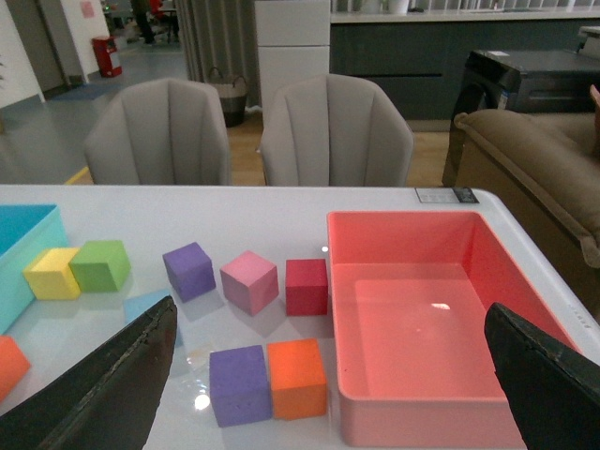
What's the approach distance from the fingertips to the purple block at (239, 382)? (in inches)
Ignoring sideways offset, the purple block at (239, 382) is ahead of the fingertips along the approach axis by 7.3 inches.

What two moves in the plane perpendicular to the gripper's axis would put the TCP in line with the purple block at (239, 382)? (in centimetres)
The in-plane displacement from the gripper axis to the purple block at (239, 382) amounts to 7.3 centimetres to the left and 27.1 centimetres down.

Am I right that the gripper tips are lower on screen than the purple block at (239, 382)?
No.

